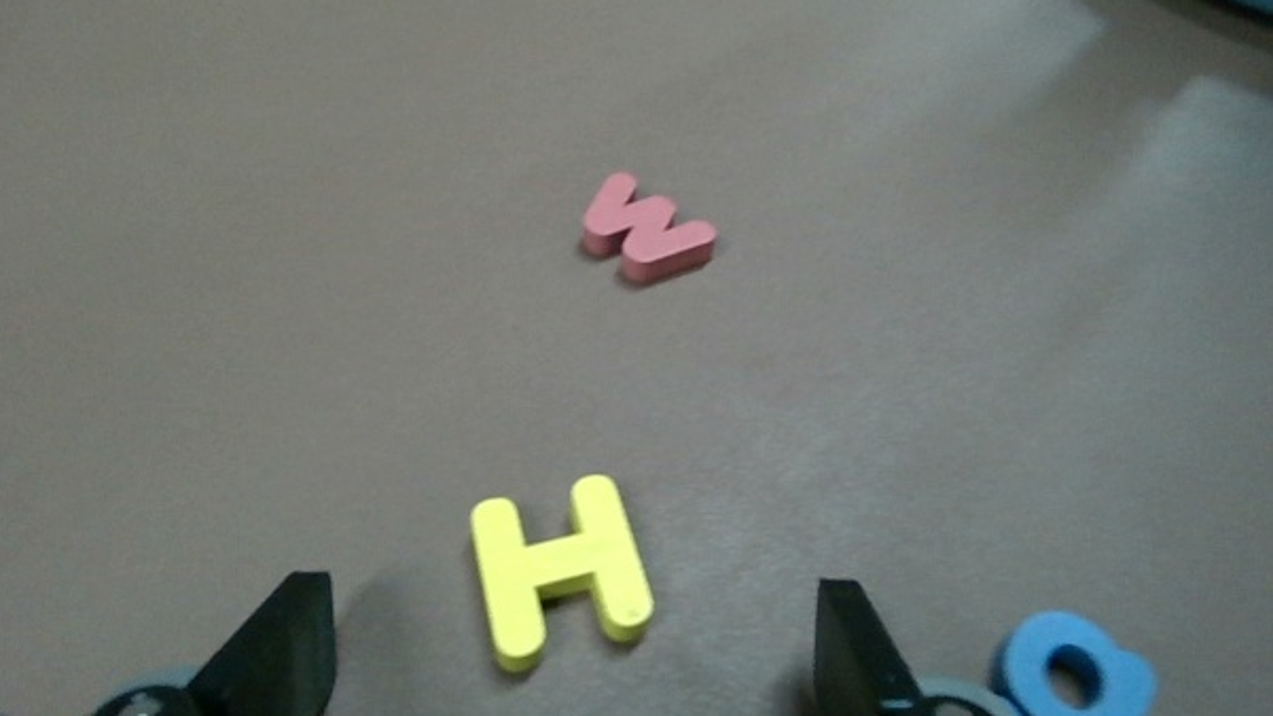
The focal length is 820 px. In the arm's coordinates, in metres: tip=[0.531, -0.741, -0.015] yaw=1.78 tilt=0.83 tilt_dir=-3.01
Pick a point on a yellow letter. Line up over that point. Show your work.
Yellow letter: at (594, 560)
Where the gripper would land: (575, 616)
Gap right in the picture ≈ 0.003 m
Gap up in the picture ≈ 0.003 m
Picture right, in the arm's axes = (cos(yaw), sin(yaw)) = (cos(1.78), sin(1.78)) = (-0.208, 0.978)
Picture up, in the arm's axes = (-sin(yaw), cos(yaw)) = (-0.978, -0.208)
Move = gap right × picture right + gap up × picture up = 0.003 × (-0.208, 0.978) + 0.003 × (-0.978, -0.208) = (-0.004, 0.002) m
Goal = tip + move = (0.531, -0.741) + (-0.004, 0.002) = (0.527, -0.739) m
Length of the move = √((-0.004)² + 0.002²) = 0.004 m
Lined up to begin with (within 0.02 m)? 0.004 < 0.02, so yes
